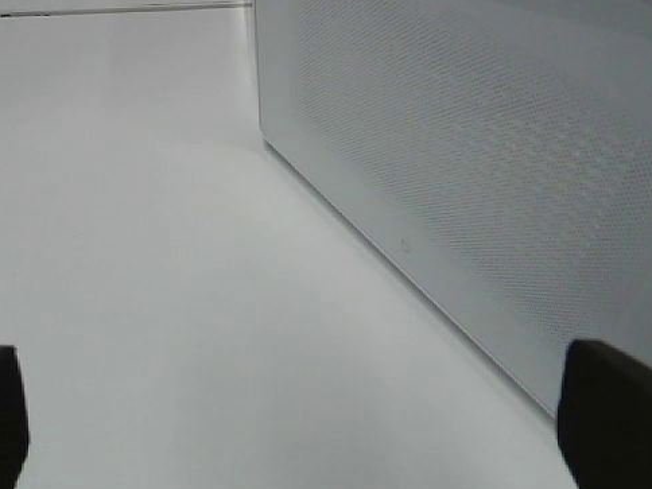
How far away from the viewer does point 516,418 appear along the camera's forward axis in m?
0.387

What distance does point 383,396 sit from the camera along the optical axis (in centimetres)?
39.4

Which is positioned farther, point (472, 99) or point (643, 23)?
point (472, 99)

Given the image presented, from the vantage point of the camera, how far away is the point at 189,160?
0.522 m

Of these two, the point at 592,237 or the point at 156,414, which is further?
the point at 156,414

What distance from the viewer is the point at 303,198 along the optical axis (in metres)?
0.495

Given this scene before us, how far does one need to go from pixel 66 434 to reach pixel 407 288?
0.738ft

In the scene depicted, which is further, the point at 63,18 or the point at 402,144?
the point at 63,18

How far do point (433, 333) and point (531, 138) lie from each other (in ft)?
0.529

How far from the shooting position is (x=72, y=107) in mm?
565

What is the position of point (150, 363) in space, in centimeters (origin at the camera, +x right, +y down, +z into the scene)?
(-10.7, 7.2, 40.6)

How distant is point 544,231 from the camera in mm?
320

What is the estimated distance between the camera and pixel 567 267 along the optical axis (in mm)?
319

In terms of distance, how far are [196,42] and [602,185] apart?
45.2cm

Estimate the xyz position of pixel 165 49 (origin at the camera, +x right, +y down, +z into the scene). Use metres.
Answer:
(-0.153, -0.185, 0.620)

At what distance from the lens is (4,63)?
1.985ft

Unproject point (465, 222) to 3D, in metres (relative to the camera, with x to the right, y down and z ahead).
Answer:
(0.076, -0.012, 0.366)

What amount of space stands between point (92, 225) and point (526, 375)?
310 millimetres

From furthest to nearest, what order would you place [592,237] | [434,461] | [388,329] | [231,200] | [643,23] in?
[231,200] > [388,329] > [434,461] > [592,237] > [643,23]

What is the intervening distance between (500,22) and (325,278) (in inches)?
8.47

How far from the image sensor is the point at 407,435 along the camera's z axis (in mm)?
379

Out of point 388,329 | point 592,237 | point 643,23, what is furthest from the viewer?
point 388,329

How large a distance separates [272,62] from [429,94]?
0.515ft
